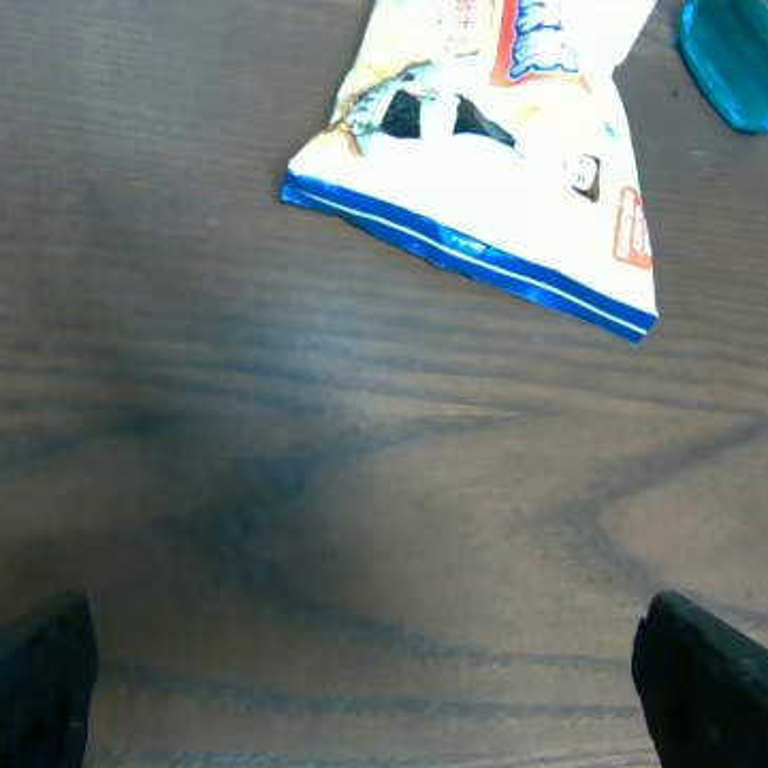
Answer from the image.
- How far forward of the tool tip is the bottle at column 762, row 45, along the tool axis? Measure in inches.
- roughly 10.5 in
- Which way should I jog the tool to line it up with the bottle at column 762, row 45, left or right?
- right
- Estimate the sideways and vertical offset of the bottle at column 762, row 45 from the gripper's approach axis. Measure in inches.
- right by 7.0 in, then up by 2.9 in
